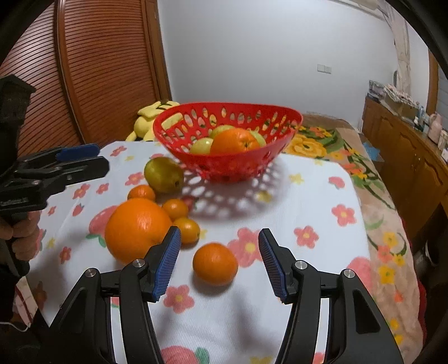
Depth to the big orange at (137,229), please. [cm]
13.9
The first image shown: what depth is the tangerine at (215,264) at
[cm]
14.6
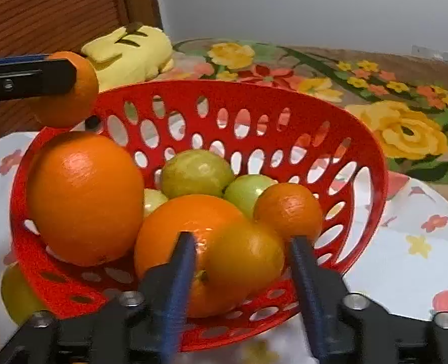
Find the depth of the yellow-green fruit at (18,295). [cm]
17.3
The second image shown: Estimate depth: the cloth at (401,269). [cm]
21.1
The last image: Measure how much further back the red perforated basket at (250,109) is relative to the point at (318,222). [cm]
9.6
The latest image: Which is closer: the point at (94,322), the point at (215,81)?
point at (94,322)
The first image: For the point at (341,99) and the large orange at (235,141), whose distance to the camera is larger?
point at (341,99)
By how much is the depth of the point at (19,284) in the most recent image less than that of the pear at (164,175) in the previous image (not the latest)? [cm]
6.4
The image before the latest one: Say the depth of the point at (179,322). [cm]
13.3
